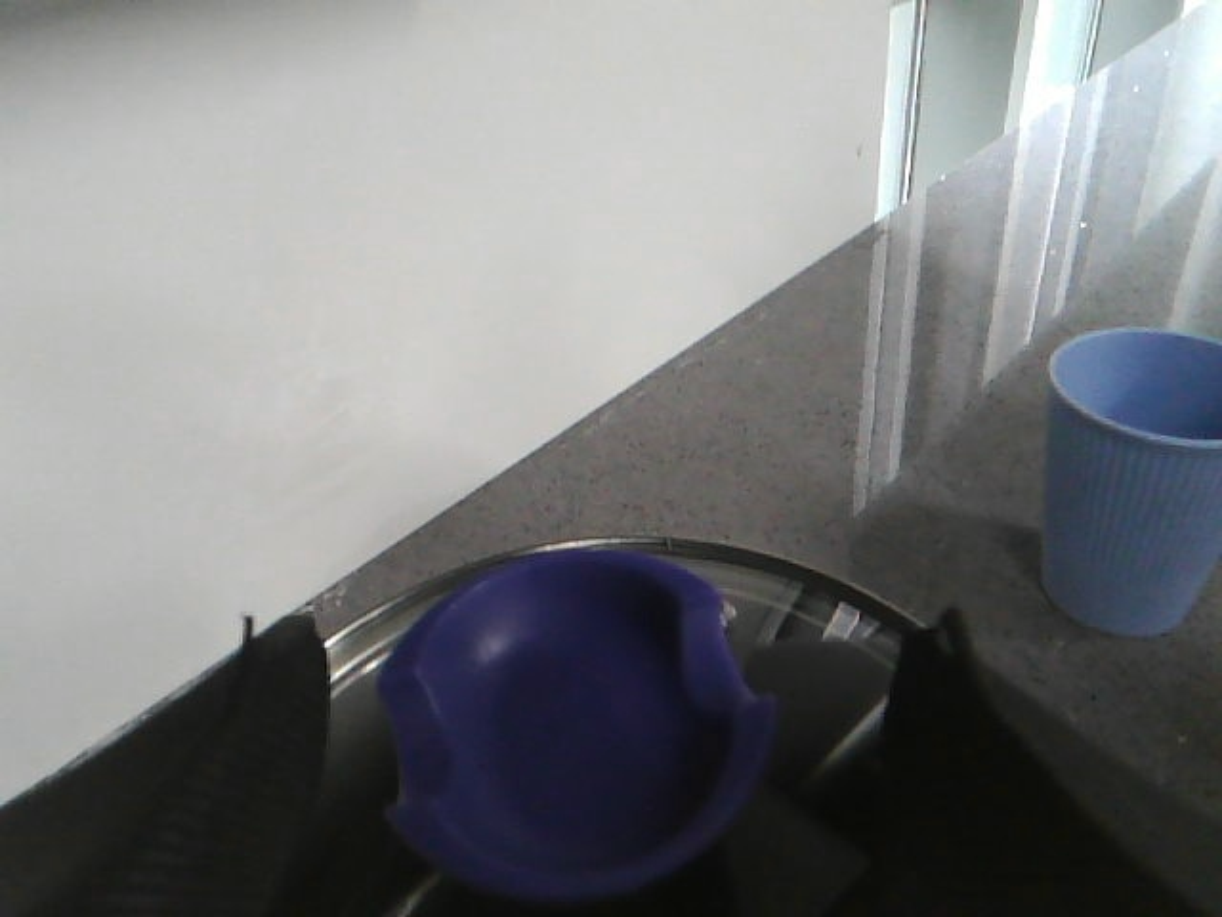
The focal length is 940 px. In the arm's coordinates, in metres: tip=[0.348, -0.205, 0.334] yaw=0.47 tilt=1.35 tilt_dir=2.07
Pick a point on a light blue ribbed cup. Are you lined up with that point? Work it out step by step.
Light blue ribbed cup: at (1135, 402)
Spot straight below the gripper: (627, 830)
Error right in the picture ≈ 0.199 m
Error up in the picture ≈ 0.241 m
Picture right, in the arm's axes = (cos(yaw), sin(yaw)) = (cos(0.47), sin(0.47)) = (0.892, 0.453)
Picture up, in the arm's axes = (-sin(yaw), cos(yaw)) = (-0.453, 0.892)
Move = error right · picture right + error up · picture up = 0.199 · (0.892, 0.453) + 0.241 · (-0.453, 0.892) = (0.068, 0.305) m
Target = tip + move = (0.348, -0.205) + (0.068, 0.305) = (0.416, 0.100) m
Length of the move = √(0.068² + 0.305²) = 0.312 m
Lined up (within 0.02 m)? 0.312 ≥ 0.02, so no
